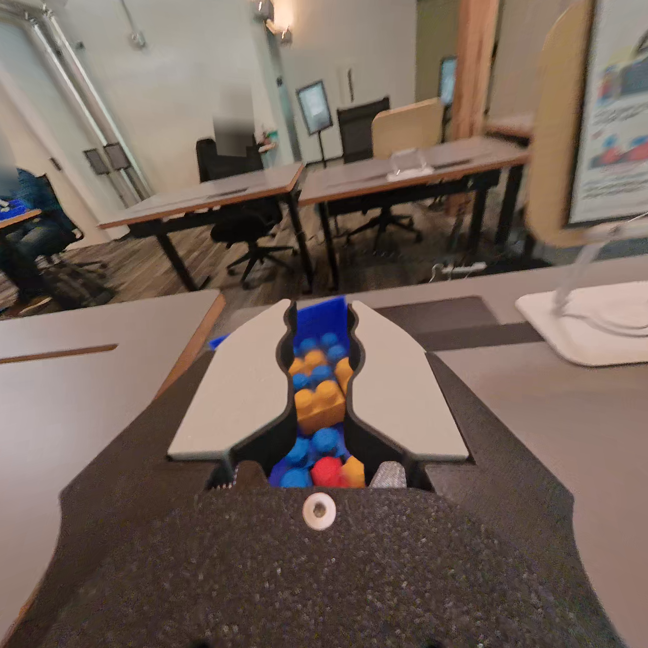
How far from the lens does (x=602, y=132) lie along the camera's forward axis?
28.3 centimetres

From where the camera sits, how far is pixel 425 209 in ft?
9.415

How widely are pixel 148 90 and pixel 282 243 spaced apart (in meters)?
2.973

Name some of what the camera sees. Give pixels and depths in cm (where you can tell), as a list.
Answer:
- blue bin (218,342)
- orange two-stud block (318,406): 34.3 cm

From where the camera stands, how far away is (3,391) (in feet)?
1.521

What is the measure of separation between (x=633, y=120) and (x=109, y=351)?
0.787 metres

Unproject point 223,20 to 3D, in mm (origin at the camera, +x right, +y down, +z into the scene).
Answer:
(-1189, -3606, 3230)

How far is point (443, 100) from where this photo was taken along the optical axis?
2.221 meters

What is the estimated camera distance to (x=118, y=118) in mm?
3763

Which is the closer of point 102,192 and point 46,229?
point 46,229

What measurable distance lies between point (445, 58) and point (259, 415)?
300.3 centimetres

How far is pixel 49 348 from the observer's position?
21.49 inches

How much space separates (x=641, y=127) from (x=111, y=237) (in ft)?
18.285

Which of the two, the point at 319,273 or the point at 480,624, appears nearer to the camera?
the point at 480,624

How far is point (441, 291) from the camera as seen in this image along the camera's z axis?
1.814 feet

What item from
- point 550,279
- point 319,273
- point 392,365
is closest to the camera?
point 392,365

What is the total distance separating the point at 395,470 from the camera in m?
0.059

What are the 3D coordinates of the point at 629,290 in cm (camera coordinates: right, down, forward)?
(50.5, -5.5, 44.9)
